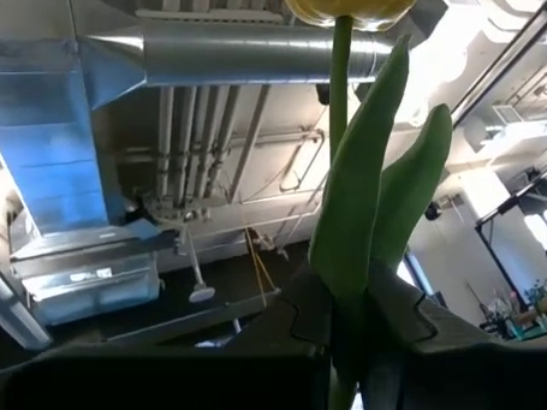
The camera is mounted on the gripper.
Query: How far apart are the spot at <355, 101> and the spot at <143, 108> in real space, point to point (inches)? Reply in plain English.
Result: The straight-line distance between the spot at <355, 101> and the spot at <143, 108> is 56.7in.
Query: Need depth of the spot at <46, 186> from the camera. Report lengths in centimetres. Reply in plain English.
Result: The spot at <46, 186> has a depth from the camera of 220.8cm.
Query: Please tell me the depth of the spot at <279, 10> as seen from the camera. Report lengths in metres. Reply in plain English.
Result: From where the picture was taken, the spot at <279, 10> is about 2.112m away.
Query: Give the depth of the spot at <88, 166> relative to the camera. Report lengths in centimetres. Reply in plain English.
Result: Looking through the camera, the spot at <88, 166> is about 218.3cm away.
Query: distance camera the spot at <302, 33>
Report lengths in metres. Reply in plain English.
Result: In camera coordinates, the spot at <302, 33> has a depth of 1.955m.
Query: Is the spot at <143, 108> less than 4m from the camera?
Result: yes
